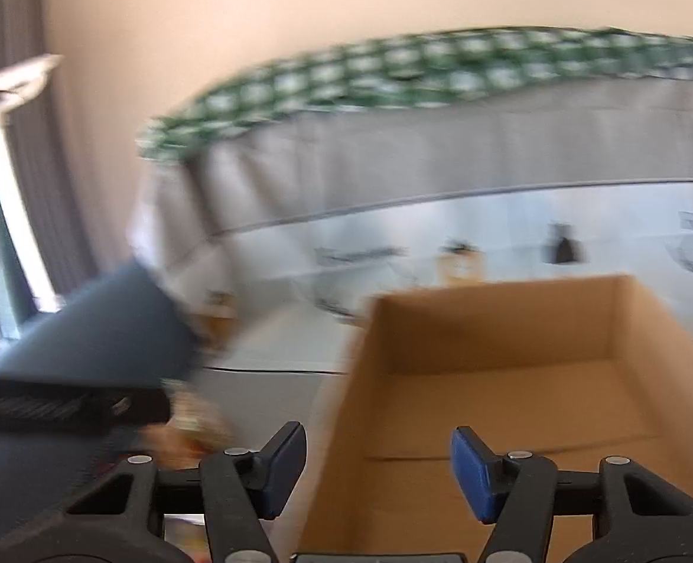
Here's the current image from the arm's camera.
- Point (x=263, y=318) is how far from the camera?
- 73.0 centimetres
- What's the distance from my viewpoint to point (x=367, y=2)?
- 74.3 centimetres
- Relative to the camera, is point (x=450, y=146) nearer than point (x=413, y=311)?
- nope
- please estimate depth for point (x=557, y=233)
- 64.1 centimetres
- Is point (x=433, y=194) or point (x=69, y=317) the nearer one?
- point (x=69, y=317)
